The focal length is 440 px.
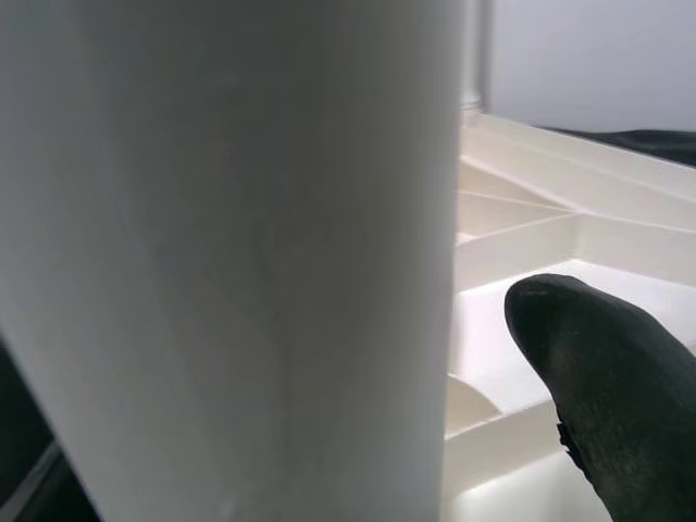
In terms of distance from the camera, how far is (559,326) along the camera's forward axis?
0.267ft

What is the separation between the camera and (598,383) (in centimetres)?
7.2

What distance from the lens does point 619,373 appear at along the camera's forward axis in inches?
2.70

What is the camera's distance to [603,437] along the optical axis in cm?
6.7

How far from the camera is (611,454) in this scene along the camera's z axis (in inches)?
2.55

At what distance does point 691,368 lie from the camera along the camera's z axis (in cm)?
5.5

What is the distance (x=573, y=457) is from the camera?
0.077 meters

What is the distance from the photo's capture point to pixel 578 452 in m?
0.075

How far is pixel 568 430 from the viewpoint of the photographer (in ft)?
0.258
